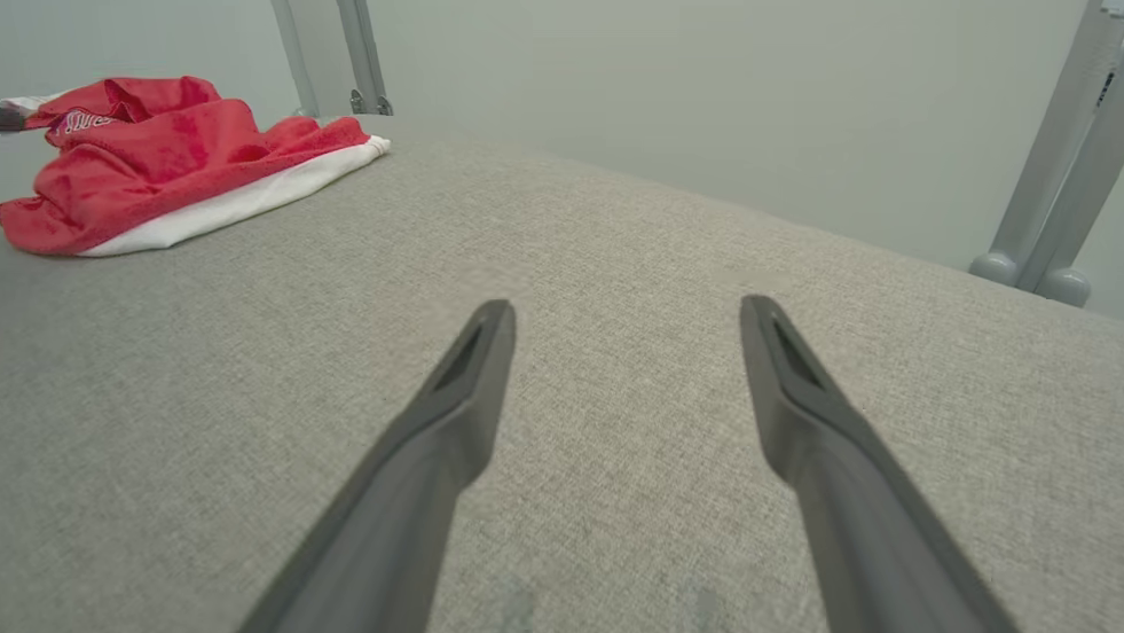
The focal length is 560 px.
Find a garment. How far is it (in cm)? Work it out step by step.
Location: (130, 141)
Endpoints: (44, 167), (369, 162)
Size in the image = sqrt((369 - 44)**2 + (167 - 162)**2) = 325 px
Actual size ~ 20.7 cm
Distance = focal length * actual size / size in the image = 560 * 20.7 / 325 = 35.7 cm
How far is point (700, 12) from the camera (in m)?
0.627
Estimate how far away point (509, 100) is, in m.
0.857
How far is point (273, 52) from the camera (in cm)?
87.8
